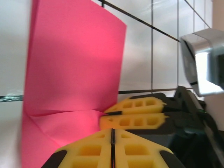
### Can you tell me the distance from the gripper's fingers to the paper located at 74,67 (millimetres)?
around 70 mm

